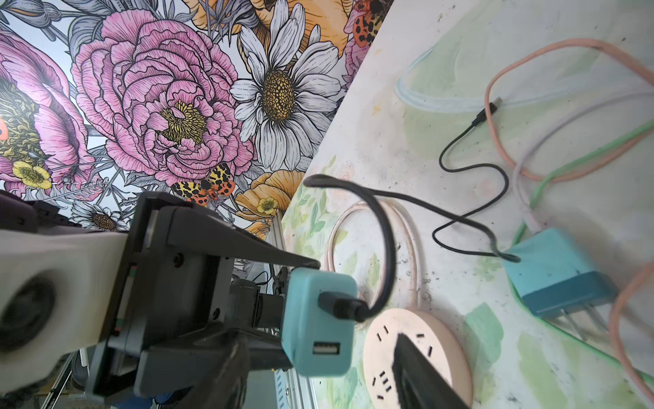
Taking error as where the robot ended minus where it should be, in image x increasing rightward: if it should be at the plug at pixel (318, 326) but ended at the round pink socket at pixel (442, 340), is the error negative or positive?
Positive

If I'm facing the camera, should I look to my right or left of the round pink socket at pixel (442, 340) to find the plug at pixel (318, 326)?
Right

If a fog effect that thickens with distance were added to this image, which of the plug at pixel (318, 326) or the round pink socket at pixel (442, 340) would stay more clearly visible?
The plug

